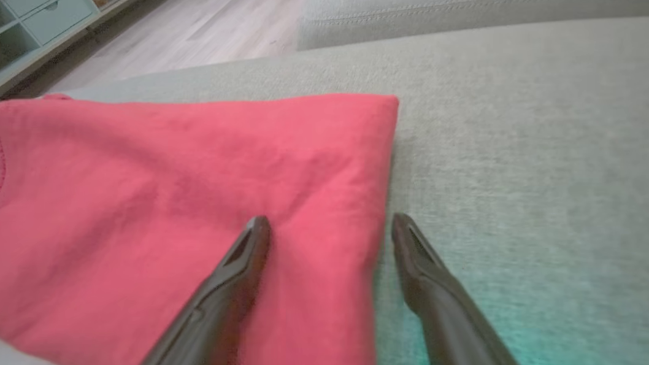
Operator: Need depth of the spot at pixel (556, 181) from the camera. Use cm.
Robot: The distance between the lens and the spot at pixel (556, 181) is 11.4 cm.
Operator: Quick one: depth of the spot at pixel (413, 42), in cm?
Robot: The spot at pixel (413, 42) lies at roughly 24.3 cm from the camera.
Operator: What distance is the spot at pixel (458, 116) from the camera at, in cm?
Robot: The photo places the spot at pixel (458, 116) at a depth of 15.3 cm.
